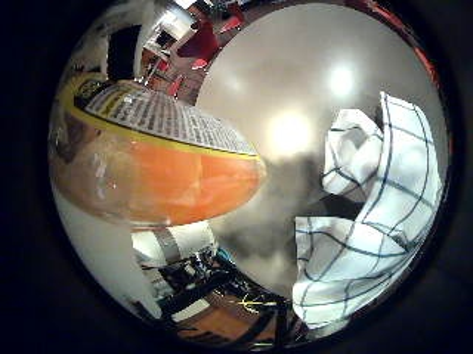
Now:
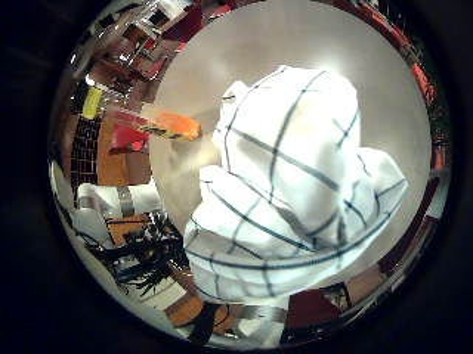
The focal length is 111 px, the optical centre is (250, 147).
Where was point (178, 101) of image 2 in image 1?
[234, 125]
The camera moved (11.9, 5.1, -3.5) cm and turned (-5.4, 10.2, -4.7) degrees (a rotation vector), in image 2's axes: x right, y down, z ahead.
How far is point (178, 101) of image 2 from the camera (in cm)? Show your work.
Match in image 1: (234, 125)
Lens distortion: too large to triangulate
Estimated depth: about 23.8 cm
